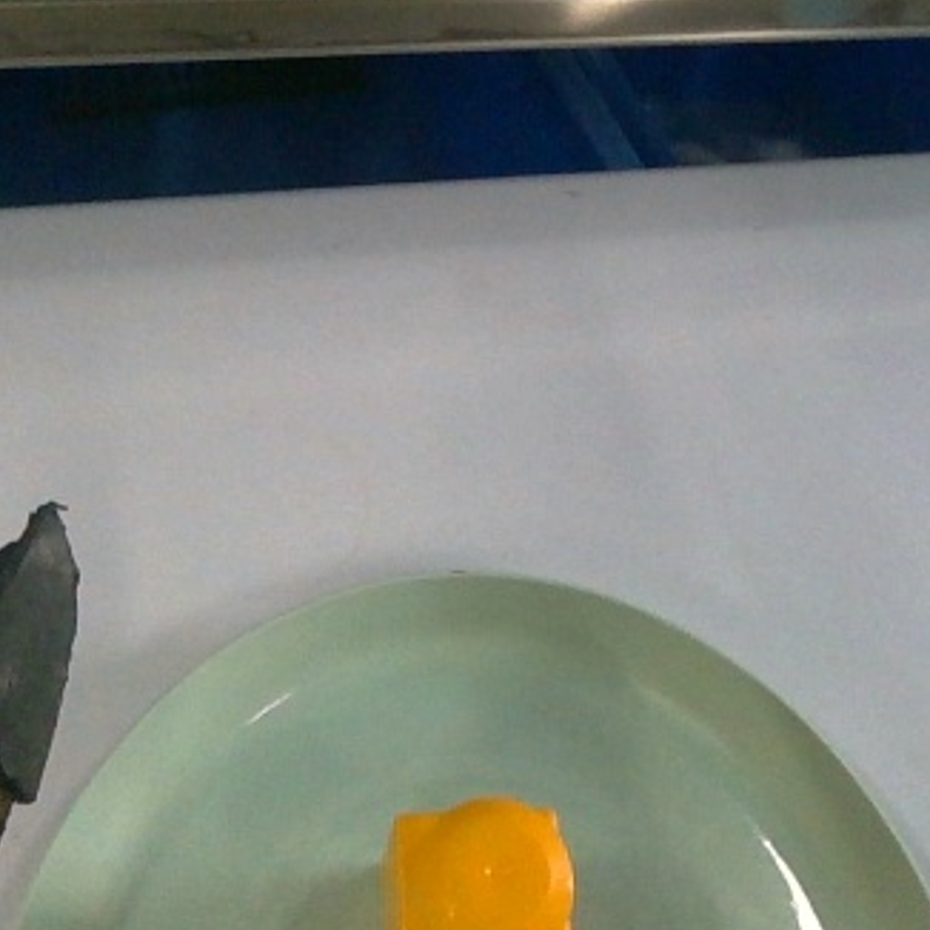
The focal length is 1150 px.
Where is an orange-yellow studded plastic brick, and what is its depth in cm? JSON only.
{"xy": [477, 871], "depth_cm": 19.1}
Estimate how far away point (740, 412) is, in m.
0.337
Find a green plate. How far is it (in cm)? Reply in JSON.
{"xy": [218, 854], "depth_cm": 23.4}
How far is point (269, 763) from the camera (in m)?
0.246
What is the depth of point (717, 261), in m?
0.379
